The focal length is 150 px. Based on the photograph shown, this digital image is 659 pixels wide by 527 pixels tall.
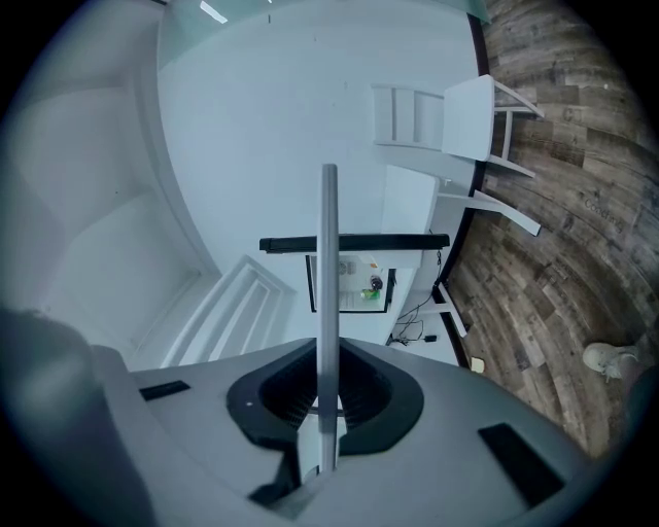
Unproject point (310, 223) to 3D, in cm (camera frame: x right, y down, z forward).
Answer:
(-15.6, -30.1, 122.1)

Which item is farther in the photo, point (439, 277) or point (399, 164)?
point (439, 277)

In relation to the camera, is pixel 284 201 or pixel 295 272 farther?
pixel 295 272

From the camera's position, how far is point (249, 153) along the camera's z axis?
36.63 inches

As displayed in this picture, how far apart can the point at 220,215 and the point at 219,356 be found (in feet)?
3.968

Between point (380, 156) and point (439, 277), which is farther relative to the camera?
point (439, 277)

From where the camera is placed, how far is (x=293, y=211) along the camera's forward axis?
1174 millimetres

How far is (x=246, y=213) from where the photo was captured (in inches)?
47.92

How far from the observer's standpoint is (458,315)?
109.0 cm

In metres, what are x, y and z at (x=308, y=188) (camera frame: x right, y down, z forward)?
(-0.156, -0.527, 1.062)

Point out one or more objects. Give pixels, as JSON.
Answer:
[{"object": "floorboards", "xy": [556, 238]}]

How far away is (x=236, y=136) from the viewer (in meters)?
0.852

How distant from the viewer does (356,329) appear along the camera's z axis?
4.285 feet

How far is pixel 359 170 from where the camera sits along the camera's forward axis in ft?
3.126

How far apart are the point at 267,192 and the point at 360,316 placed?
4.412 feet

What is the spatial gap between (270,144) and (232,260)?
1244mm

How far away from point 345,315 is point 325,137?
1.453 m

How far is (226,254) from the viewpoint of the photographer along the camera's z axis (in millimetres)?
1514
